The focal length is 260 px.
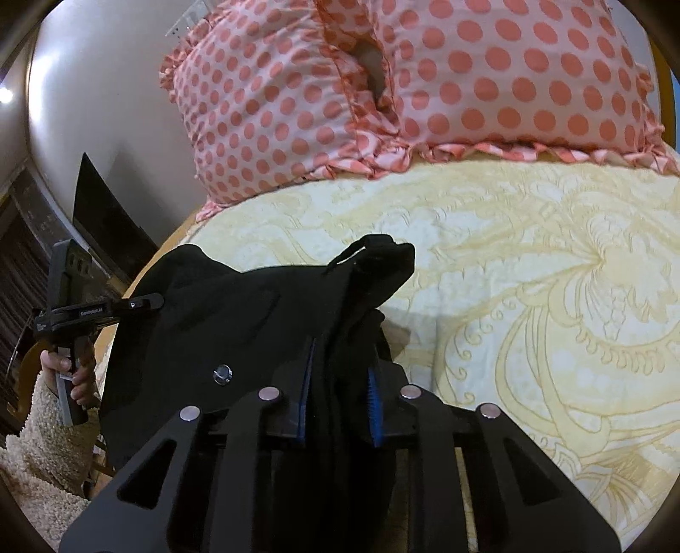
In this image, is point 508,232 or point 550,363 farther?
point 508,232

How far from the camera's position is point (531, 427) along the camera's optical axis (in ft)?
0.265

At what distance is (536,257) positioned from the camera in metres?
0.139

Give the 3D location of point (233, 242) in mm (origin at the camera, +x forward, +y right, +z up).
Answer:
(365, -155, 51)

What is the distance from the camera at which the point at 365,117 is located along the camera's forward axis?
328 millimetres

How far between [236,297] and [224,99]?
39.1cm

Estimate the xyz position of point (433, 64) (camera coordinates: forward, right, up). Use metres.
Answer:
(0.207, 0.106, 0.237)

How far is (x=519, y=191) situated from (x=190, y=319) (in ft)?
1.061

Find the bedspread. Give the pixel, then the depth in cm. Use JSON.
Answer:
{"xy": [531, 277], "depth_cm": 13.3}

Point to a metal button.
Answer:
[222,373]

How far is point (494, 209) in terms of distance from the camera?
0.185 m

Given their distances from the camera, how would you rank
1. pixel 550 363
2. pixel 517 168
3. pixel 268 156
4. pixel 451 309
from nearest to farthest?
pixel 550 363, pixel 451 309, pixel 517 168, pixel 268 156

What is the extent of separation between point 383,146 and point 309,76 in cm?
15.9

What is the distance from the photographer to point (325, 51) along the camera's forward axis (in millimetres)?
281

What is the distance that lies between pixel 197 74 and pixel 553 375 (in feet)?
2.122

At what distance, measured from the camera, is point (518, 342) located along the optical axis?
0.113 metres

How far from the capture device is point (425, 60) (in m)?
0.210

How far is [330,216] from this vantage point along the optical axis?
0.940ft

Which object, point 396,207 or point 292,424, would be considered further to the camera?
point 396,207
